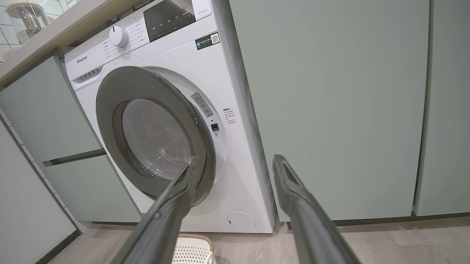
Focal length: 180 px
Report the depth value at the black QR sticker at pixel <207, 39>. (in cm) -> The camera is 46.7 cm from the black QR sticker at pixel <207, 39>.
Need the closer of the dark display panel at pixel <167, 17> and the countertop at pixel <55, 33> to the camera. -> Closer: the dark display panel
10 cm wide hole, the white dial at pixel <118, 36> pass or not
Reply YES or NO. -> YES
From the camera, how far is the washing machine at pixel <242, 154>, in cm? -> It's roughly 56.9 cm from the lens.
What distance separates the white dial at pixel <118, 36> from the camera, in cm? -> It's 50.3 cm away.
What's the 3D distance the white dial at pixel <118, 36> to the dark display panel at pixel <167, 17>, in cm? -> Close to 16.0 cm.
